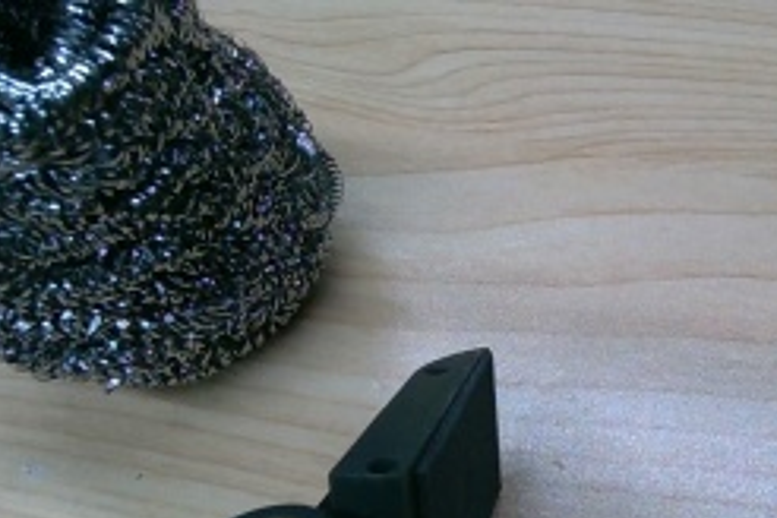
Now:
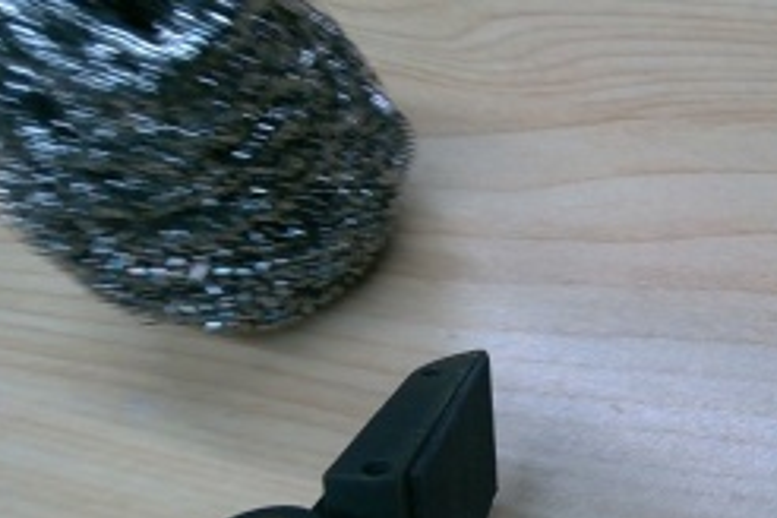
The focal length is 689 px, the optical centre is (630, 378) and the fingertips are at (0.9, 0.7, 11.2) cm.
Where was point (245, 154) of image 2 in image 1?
[142, 200]
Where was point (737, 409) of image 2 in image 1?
[711, 438]
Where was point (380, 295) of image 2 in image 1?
[308, 344]
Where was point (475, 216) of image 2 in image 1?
[412, 259]
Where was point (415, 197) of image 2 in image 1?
[347, 239]
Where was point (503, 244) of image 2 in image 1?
[442, 289]
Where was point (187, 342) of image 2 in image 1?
[89, 398]
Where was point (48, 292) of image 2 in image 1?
out of view
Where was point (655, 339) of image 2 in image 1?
[600, 389]
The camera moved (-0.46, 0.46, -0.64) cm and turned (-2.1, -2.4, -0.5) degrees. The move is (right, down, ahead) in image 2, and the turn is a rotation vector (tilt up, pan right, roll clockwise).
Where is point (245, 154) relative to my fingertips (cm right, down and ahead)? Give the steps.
Same point in image 1: (142, 200)
Lens distortion: small
Corrected for the turn = (142, 200) rotated by (2.1, 2.4, 0.5) degrees = (181, 174)
Disparity in x = 181 - 245 = -64 px
Pixels from centre = 181 - 630 = -449 px
Depth = (focal length × move right - pixels from centre × move ahead) / disparity = (689 × (-0.46) - (-449) × (-0.64)) / (-64) = (-316.94 - 287.36) / (-64) = -604.3 / (-64) = 9.4 cm
Right of the camera = (x - centre x) × depth / focal length = (245 - 630) × 9.4 / 689 = -5.3 cm
Down from the camera = (y - centre y) × depth / focal length = (154 - 378) × 9.4 / 689 = -3.1 cm
From the fingertips = (right, down, depth) - fingertips = (-5.3, -3.1, 9.4) - (0.9, 0.7, 11.2) = (-6.2, -3.8, -1.8) cm
Between the fingers? no
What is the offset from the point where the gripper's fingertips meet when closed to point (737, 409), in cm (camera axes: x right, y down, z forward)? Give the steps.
Same point in image 1: (711, 438)
Lens distortion: small
Corrected for the turn = (711, 438) rotated by (2.1, 2.4, 0.5) degrees = (740, 414)
Disparity in y = 414 - 409 = 5 px, too small to triangulate
Depth ≈ 11.8 cm
Right of the camera = (x - centre x) × depth / focal length = (737 - 630) × 11.8 / 689 = 1.8 cm
Down from the camera = (y - centre y) × depth / focal length = (409 - 378) × 11.8 / 689 = 0.5 cm
From the fingertips = (right, down, depth) - fingertips = (1.8, 0.5, 11.8) - (0.9, 0.7, 11.2) = (0.9, -0.2, 0.6) cm
Between the fingers? maybe
